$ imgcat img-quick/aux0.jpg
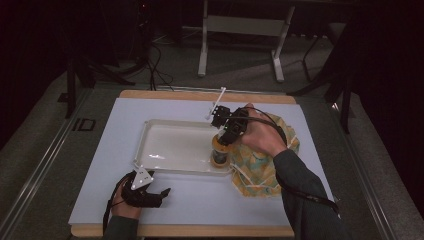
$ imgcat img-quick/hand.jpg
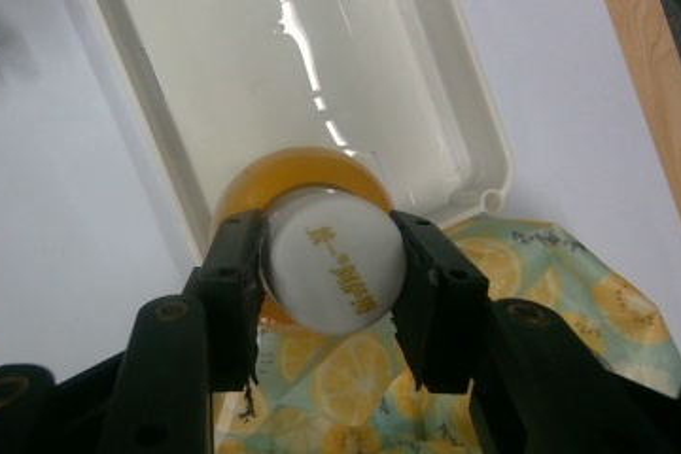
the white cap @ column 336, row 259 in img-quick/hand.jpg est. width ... 0.03 metres
